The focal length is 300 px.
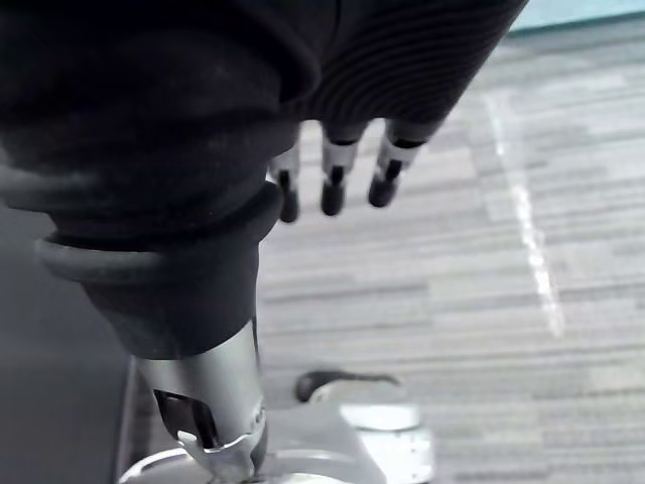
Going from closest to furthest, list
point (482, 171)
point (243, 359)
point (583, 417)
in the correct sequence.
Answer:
1. point (243, 359)
2. point (583, 417)
3. point (482, 171)

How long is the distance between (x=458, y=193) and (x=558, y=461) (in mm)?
493

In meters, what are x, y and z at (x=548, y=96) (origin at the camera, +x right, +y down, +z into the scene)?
(0.511, -0.342, 0.661)

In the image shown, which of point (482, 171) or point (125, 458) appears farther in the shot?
point (482, 171)

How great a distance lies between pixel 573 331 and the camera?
1.701 feet

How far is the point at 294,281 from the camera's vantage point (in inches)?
26.43

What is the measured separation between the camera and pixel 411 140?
11.1 centimetres

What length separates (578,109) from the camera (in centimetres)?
63.8

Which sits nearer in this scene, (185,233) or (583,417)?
(185,233)

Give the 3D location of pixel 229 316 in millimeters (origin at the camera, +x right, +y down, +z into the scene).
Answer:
(-22, 16, 77)

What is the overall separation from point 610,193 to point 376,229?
17.40 inches

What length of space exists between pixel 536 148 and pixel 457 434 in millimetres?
581

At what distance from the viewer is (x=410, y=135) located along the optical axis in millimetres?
105

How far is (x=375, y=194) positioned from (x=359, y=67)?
0.319 ft

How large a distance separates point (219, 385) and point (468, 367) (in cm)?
56.7

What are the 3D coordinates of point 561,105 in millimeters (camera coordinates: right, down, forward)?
(530, -316, 649)

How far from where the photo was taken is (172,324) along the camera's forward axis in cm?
7.1

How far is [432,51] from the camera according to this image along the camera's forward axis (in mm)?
69

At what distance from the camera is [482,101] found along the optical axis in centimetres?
70.0

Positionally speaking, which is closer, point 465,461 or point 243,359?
point 243,359

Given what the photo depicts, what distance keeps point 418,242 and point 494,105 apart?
369mm

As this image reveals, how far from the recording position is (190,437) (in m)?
0.096

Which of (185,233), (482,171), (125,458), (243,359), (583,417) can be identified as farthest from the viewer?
(482,171)
